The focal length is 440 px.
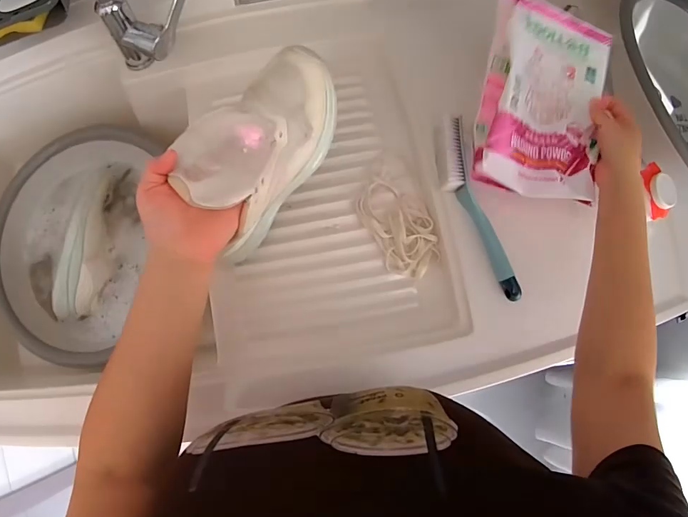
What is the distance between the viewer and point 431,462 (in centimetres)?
22.9

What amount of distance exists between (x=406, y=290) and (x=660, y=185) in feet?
1.179

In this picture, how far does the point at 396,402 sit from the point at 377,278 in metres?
0.255

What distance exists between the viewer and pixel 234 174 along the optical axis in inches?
14.85

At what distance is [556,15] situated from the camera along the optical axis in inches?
17.22

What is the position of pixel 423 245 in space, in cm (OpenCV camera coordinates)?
(9.6, -1.6, 52.2)

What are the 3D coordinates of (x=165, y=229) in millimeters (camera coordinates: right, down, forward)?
(-152, -25, 352)

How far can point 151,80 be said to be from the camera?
54.5 cm

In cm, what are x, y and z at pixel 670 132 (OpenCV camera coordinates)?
(42.2, -15.3, 42.3)

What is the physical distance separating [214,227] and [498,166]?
303 millimetres

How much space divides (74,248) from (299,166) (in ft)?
1.334

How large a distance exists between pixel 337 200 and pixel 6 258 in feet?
1.903

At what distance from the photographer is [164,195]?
14.06 inches

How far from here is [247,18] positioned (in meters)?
0.545

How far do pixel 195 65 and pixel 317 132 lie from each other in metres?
0.274

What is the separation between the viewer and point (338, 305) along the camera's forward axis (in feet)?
1.692

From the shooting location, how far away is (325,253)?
51.7 centimetres

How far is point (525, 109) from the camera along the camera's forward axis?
45.0 cm
